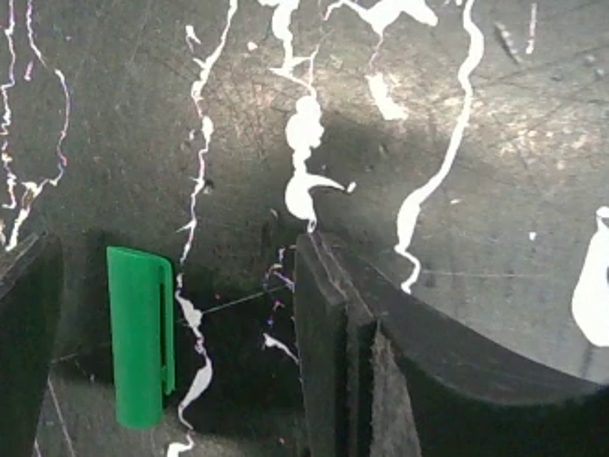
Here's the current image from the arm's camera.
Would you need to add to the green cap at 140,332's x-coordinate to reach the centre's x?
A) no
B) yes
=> B)
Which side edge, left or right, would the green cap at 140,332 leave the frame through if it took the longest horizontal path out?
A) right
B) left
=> A)
